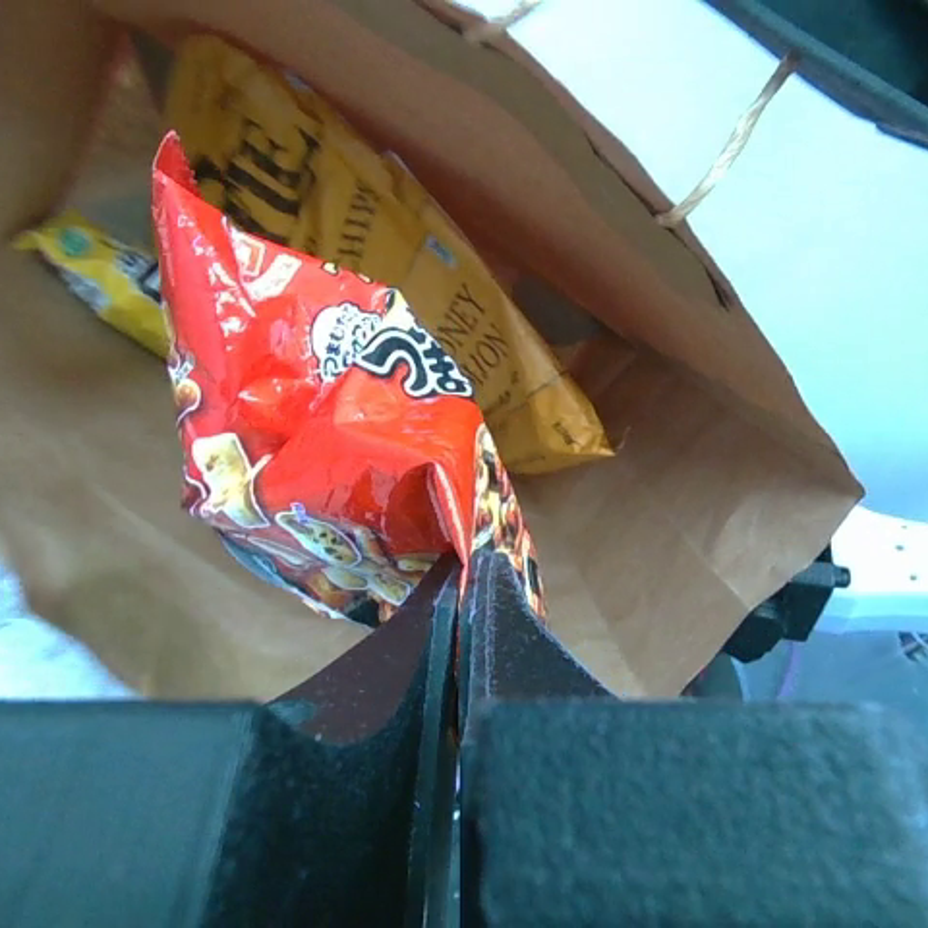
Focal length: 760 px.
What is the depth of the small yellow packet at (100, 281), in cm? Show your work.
Actual size ≈ 3.5 cm
Edges: (87, 303), (124, 244)
Size in pixels = √((124 − 87)² + (303 − 244)²) = 70 px
Distance = focal length × actual size ÷ size in pixels = 760 × 3.5 ÷ 70 = 38.0 cm
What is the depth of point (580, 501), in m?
0.399
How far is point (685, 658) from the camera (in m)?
0.314
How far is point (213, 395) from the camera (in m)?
0.155
